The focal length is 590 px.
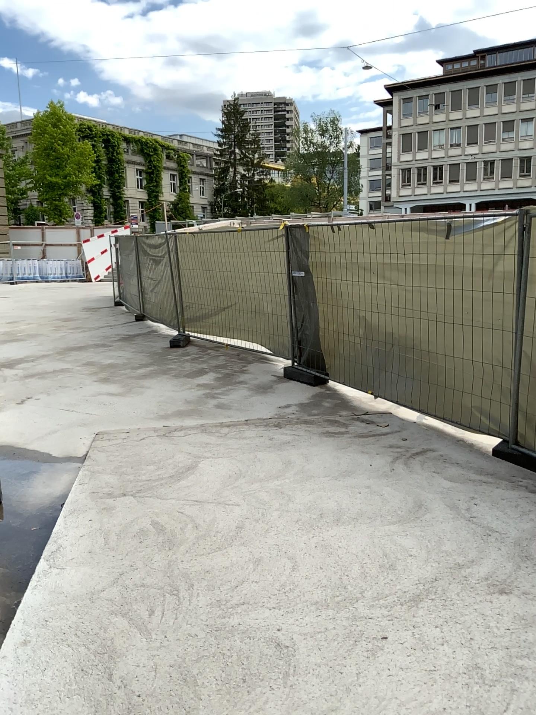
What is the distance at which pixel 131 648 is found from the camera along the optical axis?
2340 mm

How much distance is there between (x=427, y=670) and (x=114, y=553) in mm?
1724

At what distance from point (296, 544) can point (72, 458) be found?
7.77ft

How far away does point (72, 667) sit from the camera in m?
2.23

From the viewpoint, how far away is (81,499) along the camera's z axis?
3.95 m

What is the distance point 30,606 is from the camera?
2.66 meters

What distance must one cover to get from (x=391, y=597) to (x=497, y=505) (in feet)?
4.37

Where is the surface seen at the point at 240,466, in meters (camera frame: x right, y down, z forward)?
(-0.22, 0.85, 4.55)

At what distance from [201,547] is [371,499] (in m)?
1.20

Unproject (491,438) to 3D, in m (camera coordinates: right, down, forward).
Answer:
(1.87, 0.70, 4.99)

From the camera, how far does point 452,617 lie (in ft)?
8.25

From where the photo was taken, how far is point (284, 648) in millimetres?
2322

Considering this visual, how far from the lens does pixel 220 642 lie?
2.36 metres

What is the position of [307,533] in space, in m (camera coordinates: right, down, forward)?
(0.21, 1.00, 3.35)

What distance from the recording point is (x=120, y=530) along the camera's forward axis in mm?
3455

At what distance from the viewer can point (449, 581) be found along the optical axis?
2.81 metres
